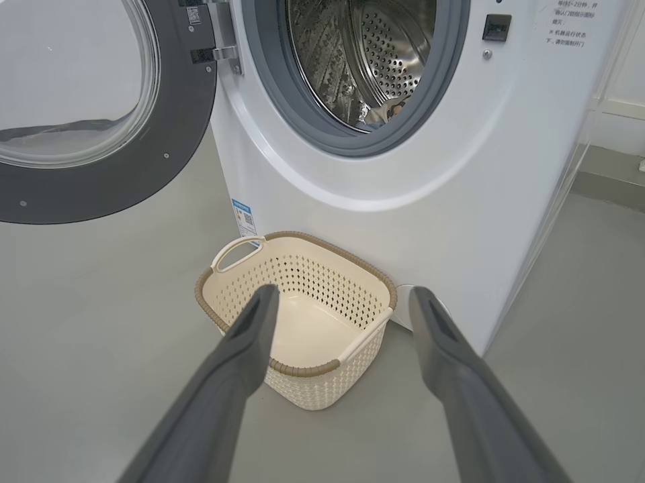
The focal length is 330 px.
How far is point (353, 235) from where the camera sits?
506 millimetres

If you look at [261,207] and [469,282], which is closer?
[469,282]

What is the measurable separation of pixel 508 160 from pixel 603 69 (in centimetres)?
9.7

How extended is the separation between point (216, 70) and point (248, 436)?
515 mm

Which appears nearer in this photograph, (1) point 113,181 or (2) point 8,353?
(1) point 113,181

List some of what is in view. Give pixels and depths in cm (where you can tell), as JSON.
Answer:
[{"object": "washing machine", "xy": [440, 200], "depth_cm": 37.7}, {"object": "cream basket", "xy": [299, 367]}]

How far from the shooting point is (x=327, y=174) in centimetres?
50.0

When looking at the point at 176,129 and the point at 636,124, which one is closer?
the point at 176,129

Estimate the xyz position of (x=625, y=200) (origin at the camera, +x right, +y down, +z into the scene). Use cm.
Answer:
(81.4, -11.1, 83.6)

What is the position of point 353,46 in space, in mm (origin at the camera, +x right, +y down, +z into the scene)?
(59, -378, 628)

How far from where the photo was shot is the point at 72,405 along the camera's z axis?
480 millimetres

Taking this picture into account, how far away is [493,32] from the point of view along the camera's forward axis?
0.276 metres

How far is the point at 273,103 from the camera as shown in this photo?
19.79 inches

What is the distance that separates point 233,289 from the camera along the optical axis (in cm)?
54.9

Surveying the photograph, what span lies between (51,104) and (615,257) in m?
1.017

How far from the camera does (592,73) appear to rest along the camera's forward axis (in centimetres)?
23.6

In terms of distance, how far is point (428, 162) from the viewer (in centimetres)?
37.9

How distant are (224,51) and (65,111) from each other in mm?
222
